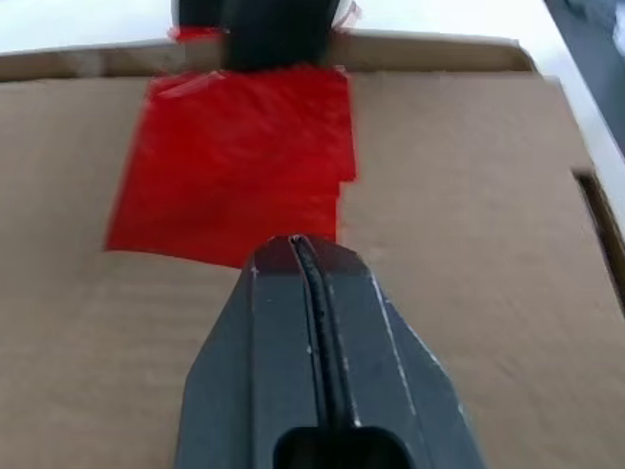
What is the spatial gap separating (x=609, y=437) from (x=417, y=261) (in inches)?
1.57

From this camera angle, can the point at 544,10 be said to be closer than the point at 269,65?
No

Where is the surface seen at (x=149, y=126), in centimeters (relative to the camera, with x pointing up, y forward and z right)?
(2.4, 12.3, -3.6)

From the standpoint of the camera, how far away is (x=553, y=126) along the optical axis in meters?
0.127

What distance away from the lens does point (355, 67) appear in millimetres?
138

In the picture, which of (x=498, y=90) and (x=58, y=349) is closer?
(x=58, y=349)

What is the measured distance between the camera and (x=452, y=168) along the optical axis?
12.0cm

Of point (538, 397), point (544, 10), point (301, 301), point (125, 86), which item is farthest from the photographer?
point (544, 10)

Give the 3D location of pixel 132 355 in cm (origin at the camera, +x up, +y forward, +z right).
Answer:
(-2.0, 9.3, -3.0)

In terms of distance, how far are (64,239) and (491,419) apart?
0.264ft

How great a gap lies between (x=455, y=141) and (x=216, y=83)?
0.055 meters

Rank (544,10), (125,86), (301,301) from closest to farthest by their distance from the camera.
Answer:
(301,301) < (125,86) < (544,10)

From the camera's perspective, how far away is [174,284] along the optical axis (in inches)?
3.98

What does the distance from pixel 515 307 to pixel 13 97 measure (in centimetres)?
11.9

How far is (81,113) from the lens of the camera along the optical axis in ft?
0.407

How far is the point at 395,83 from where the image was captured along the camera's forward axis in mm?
132

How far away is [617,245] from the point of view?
0.366 feet

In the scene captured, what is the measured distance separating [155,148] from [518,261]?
76 mm

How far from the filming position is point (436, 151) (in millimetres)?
122

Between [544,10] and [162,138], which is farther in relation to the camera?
[544,10]

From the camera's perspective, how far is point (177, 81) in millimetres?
130

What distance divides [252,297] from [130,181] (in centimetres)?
6.0

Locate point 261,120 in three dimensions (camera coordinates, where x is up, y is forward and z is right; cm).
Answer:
(2.5, 12.4, -1.1)
